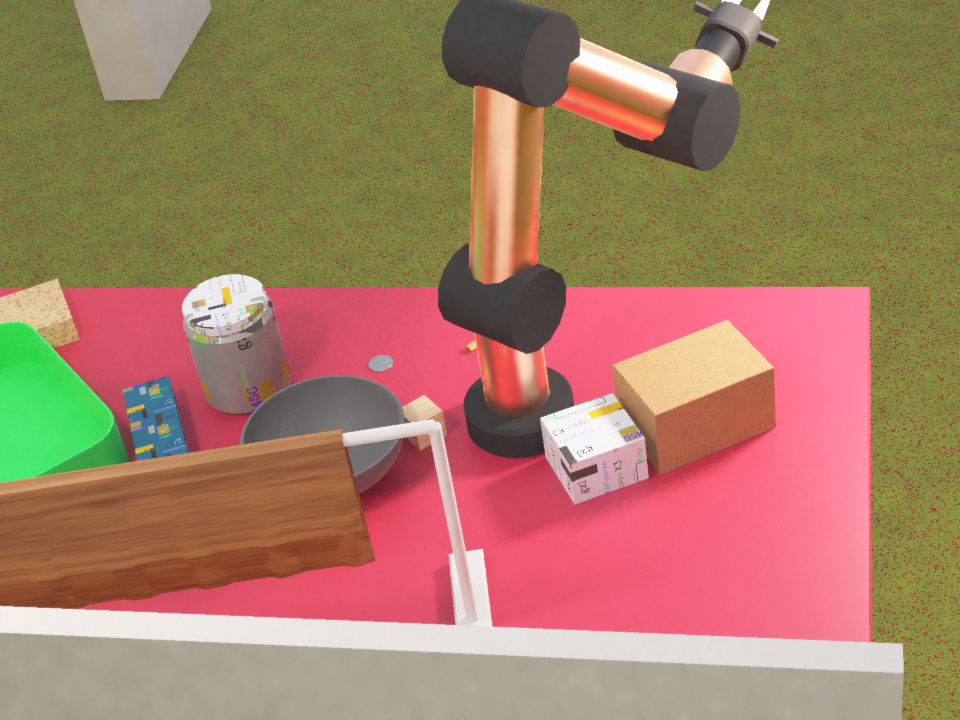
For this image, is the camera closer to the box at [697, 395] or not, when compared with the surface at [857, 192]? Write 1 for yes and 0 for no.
1
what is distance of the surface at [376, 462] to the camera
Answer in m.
About 1.53 m from the camera.
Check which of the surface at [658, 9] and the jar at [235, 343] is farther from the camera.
The surface at [658, 9] is further.
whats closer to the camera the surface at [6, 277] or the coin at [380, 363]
The coin at [380, 363] is closer.
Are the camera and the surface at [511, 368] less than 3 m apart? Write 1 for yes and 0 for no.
1
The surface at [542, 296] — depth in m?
1.50 m, roughly.
